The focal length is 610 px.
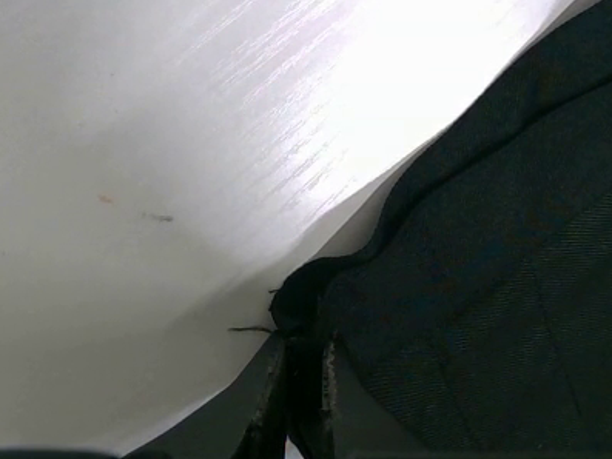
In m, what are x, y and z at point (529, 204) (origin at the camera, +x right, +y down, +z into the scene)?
(0.066, -0.007, 0.176)

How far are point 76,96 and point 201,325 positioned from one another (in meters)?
0.055

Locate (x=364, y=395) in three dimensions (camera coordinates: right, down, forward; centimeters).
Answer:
(1.0, 2.8, 10.0)

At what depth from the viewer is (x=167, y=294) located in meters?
0.131

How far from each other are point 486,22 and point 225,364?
0.108m

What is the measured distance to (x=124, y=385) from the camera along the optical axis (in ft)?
0.432

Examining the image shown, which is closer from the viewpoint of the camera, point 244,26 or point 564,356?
point 244,26

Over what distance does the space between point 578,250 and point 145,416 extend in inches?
5.64

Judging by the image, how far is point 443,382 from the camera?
0.594 feet

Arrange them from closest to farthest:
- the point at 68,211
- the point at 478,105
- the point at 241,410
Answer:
the point at 241,410
the point at 68,211
the point at 478,105

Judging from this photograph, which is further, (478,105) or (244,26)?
(478,105)

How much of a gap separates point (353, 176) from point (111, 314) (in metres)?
0.064

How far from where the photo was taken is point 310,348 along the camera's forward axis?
14.2 cm

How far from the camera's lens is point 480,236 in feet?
0.558

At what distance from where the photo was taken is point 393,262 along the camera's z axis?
15.7 cm

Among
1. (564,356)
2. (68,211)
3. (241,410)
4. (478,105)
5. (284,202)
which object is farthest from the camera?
(564,356)

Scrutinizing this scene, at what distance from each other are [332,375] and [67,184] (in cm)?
6.1

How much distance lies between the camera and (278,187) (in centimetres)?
13.8

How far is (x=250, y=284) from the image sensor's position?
14.1 centimetres

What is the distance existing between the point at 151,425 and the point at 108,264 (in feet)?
0.133

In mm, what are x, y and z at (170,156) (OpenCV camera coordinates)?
(-27, -15, 125)

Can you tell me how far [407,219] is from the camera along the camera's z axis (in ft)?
0.512

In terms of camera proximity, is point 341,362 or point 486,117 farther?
point 486,117
